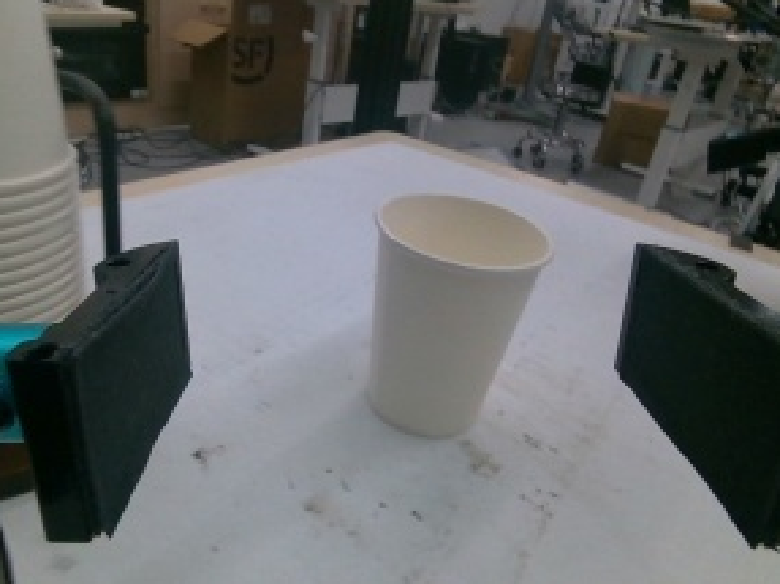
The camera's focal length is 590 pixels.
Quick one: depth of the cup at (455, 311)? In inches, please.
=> 8.8 in
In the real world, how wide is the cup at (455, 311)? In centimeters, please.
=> 5.8 cm
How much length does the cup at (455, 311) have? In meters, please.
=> 0.108 m
